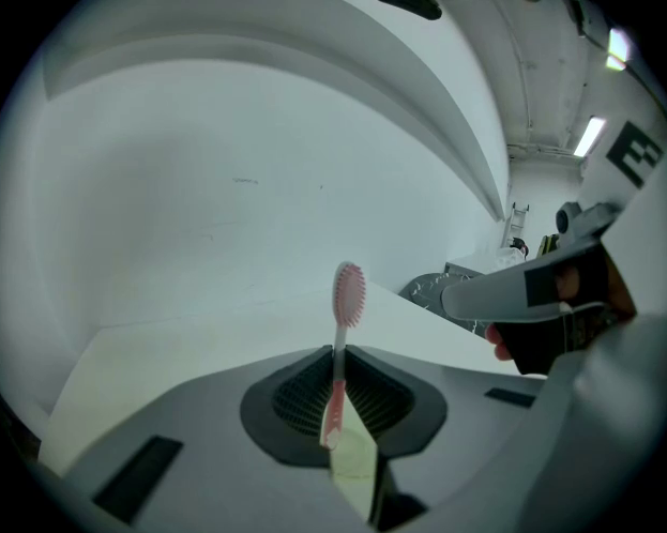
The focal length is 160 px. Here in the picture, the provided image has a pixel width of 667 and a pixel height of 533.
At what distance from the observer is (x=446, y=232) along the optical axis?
852 mm

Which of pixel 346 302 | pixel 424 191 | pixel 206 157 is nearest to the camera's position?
pixel 346 302

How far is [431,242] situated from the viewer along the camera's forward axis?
0.76m

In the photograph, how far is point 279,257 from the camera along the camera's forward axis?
1.216 ft

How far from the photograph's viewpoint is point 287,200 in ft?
1.12

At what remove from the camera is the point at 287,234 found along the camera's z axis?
365mm

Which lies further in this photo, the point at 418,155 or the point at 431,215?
the point at 431,215

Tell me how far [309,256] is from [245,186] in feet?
0.72

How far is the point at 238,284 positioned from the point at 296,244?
163mm

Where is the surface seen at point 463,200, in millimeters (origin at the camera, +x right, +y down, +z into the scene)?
(909, -465, 907)

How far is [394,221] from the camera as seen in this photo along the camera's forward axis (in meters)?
0.55

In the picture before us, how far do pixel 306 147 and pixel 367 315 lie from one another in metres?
0.42

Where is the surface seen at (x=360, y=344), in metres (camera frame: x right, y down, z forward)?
(0.049, 0.143, 0.277)

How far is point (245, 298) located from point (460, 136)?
3.732ft

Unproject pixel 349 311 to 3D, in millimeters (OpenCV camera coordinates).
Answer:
(12, 34, 118)

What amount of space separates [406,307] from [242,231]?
436mm

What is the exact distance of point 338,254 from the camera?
461 mm

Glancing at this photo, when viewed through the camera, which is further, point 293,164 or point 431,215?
point 431,215

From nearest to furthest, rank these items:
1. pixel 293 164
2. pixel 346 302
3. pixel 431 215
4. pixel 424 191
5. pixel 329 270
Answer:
1. pixel 346 302
2. pixel 293 164
3. pixel 329 270
4. pixel 424 191
5. pixel 431 215

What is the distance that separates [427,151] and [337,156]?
0.49 metres

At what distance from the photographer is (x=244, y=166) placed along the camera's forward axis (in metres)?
0.27

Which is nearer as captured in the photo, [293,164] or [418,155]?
[293,164]

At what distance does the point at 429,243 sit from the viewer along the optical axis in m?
0.75
